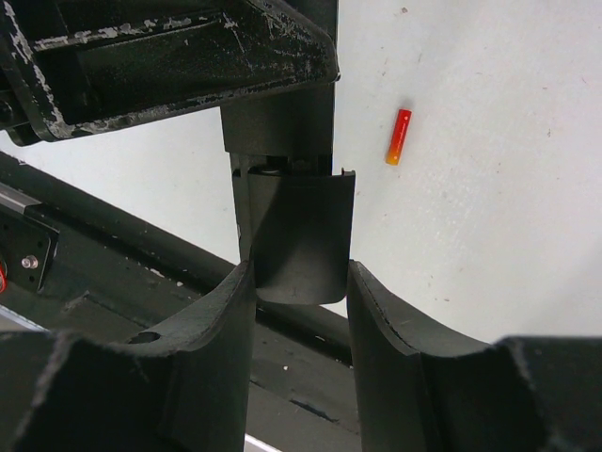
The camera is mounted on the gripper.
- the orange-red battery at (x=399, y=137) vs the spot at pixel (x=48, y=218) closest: orange-red battery at (x=399, y=137)
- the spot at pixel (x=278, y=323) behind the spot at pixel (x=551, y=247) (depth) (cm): 5.9
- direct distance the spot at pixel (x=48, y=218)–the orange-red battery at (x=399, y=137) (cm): 34.1
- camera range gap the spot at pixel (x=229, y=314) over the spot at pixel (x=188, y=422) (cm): 2.8
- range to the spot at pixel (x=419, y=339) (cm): 7.3
